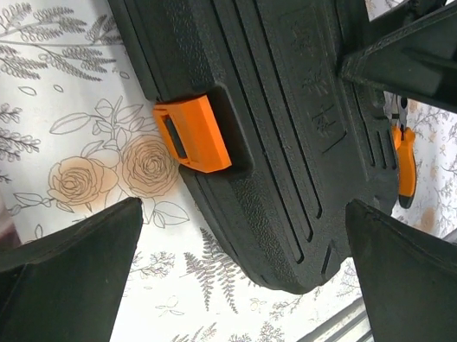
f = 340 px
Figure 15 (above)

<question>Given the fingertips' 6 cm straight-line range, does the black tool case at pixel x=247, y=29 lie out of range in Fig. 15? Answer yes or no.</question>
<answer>yes</answer>
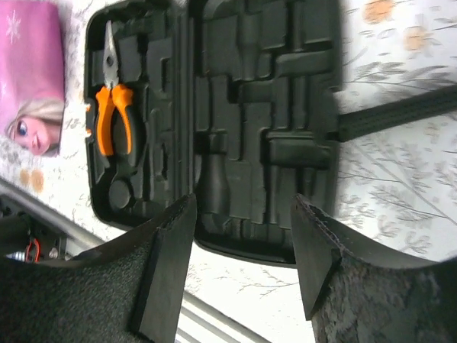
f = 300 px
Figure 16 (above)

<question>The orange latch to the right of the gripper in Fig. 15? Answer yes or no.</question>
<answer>no</answer>
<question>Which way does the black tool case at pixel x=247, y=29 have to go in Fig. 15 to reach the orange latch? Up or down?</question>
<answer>down</answer>
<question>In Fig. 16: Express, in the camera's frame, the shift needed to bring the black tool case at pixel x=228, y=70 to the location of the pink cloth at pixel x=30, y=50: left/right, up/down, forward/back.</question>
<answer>27.4 cm left, 6.4 cm up, 11.8 cm forward</answer>
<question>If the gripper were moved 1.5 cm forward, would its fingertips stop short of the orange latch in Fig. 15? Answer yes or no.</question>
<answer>yes</answer>
